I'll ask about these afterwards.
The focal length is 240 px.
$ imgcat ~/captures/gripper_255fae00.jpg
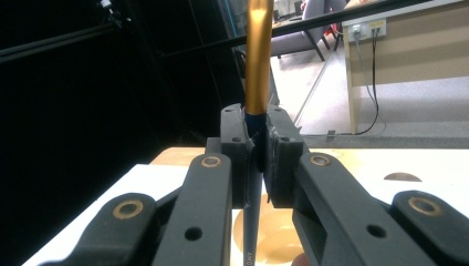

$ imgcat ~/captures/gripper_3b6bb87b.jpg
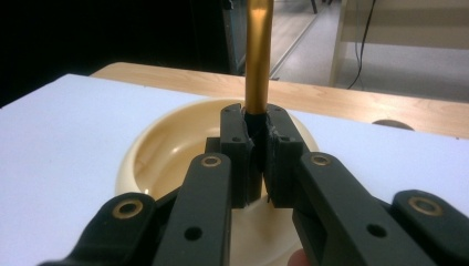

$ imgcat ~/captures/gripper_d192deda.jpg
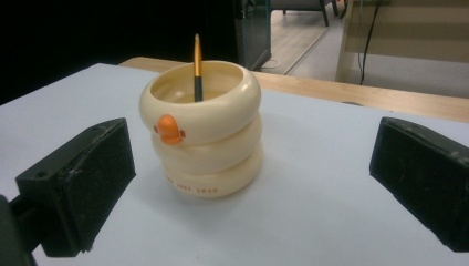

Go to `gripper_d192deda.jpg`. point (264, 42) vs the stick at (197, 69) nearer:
The stick at (197, 69)
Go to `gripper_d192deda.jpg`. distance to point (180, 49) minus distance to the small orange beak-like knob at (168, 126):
1.4 m
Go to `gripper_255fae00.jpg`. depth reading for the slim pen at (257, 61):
0.1 m
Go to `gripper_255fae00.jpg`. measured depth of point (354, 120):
1.6 m
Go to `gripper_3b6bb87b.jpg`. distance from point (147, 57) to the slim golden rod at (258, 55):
1.4 m
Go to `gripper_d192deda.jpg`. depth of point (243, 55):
1.7 m
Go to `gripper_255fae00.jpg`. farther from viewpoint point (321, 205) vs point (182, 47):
Point (182, 47)
